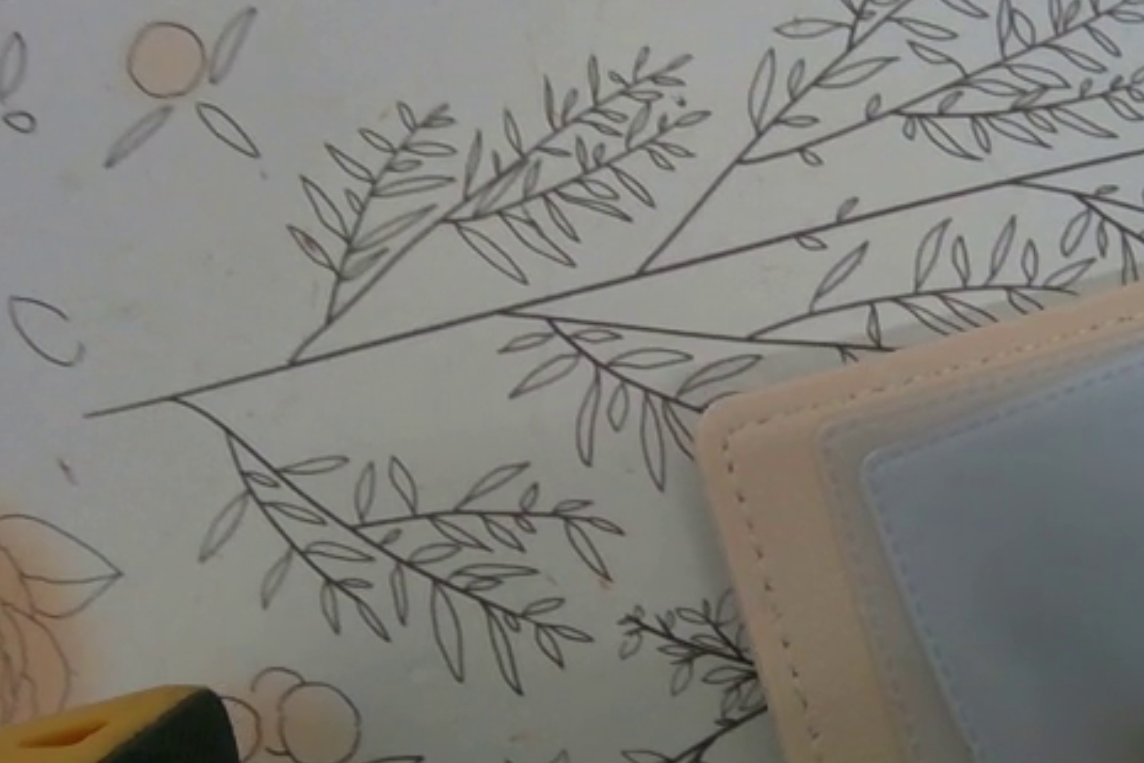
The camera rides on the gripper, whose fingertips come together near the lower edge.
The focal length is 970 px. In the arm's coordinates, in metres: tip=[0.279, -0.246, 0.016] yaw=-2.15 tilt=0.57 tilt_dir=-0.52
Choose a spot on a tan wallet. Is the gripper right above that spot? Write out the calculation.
Tan wallet: pixel (790, 614)
Going straight down, the gripper lands at: (701, 710)
Error right in the picture ≈ 0.009 m
Error up in the picture ≈ 0.010 m
Picture right, in the arm's axes = (cos(yaw), sin(yaw)) = (cos(-2.15), sin(-2.15)) = (-0.547, -0.837)
Picture up, in the arm's axes = (-sin(yaw), cos(yaw)) = (0.837, -0.547)
Move = error right * picture right + error up * picture up = 0.009 * (-0.547, -0.837) + 0.010 * (0.837, -0.547) = (0.003, -0.013) m
New position = tip + move = (0.279, -0.246) + (0.003, -0.013) = (0.282, -0.259) m
Distance to move = sqrt(0.003^2 + (-0.013)^2) = 0.013 m
Lined up (within 0.02 m)? 0.013 < 0.02, so yes
